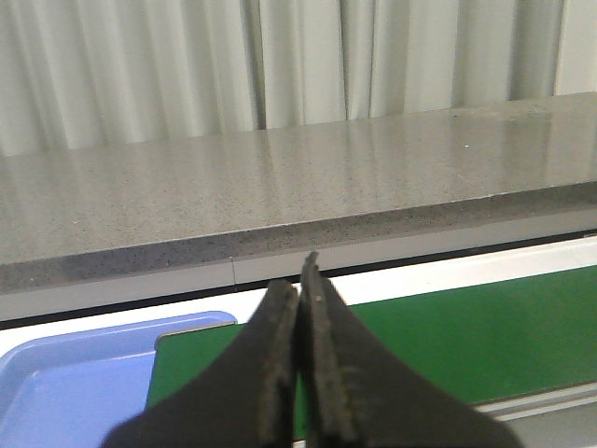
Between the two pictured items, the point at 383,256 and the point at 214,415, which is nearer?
the point at 214,415

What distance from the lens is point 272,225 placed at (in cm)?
62.4

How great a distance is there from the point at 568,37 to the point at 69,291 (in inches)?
52.57

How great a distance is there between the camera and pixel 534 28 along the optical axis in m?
1.233

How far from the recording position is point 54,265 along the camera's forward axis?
23.15 inches

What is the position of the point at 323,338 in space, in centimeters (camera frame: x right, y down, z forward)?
(0.5, 2.6, 8.7)

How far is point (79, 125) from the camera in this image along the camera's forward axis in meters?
1.146

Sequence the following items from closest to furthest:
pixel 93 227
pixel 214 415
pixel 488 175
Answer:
pixel 214 415, pixel 93 227, pixel 488 175

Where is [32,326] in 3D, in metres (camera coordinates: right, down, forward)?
(-0.351, 0.161, 0.606)

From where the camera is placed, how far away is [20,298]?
1.975 feet

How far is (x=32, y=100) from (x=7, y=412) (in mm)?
878

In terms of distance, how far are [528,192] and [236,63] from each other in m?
0.761

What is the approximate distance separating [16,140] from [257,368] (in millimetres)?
1275

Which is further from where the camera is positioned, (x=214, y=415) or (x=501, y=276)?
(x=501, y=276)

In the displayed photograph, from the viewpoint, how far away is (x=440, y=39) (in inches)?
47.45

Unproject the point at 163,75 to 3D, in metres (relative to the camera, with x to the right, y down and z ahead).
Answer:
(-0.336, -0.317, 1.138)

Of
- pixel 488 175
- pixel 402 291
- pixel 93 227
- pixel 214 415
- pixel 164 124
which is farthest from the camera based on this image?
pixel 164 124

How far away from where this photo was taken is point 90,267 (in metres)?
0.597

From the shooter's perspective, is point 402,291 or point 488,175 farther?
point 488,175

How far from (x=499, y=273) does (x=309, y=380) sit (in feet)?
1.993

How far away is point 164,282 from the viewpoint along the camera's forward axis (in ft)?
2.065

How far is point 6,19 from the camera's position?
40.89 inches

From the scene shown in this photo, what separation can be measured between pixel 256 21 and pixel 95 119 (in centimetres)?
47.2
